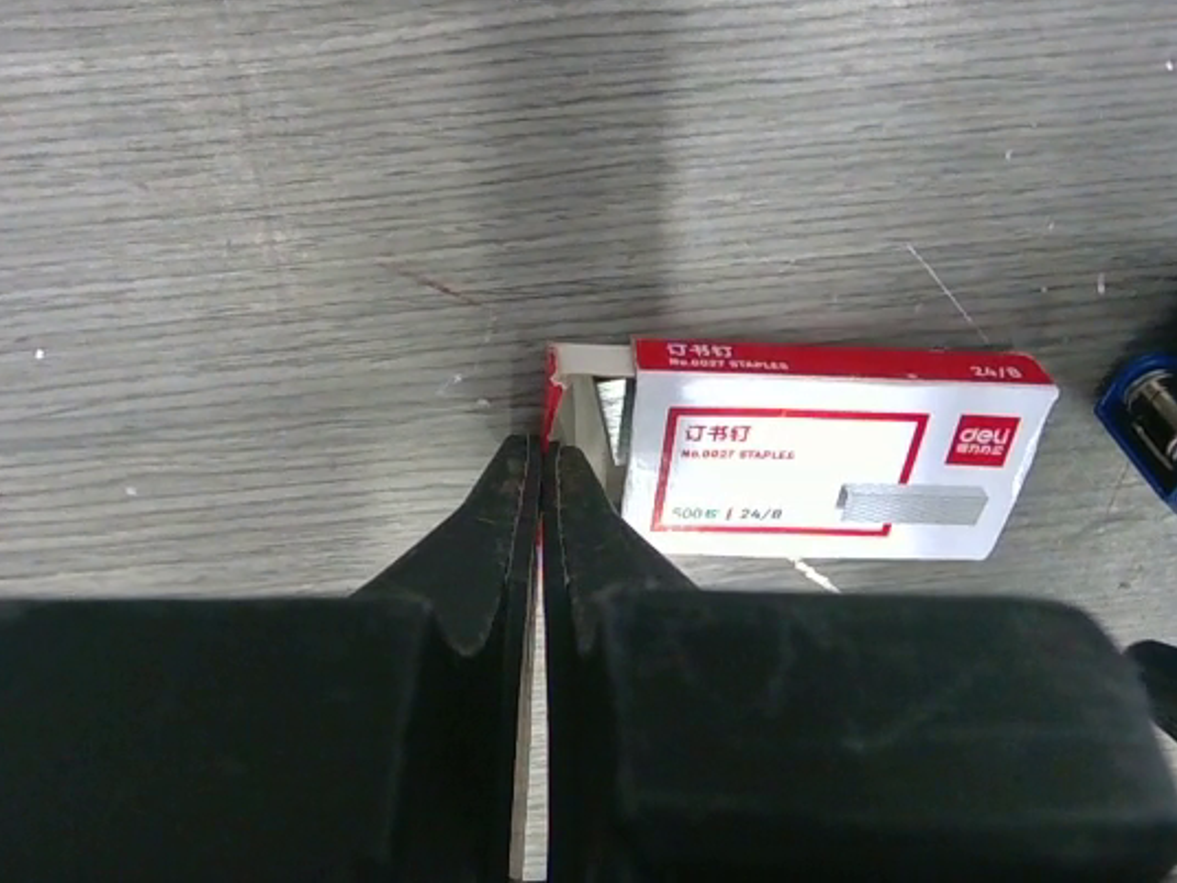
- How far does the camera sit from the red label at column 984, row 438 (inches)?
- 5.5 in.
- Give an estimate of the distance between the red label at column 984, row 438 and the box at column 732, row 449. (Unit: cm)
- 4.1 cm.
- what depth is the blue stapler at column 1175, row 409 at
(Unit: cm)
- 13.6 cm.
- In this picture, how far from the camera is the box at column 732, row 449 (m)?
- 0.141 m.
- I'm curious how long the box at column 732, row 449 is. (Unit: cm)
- 7.7 cm.
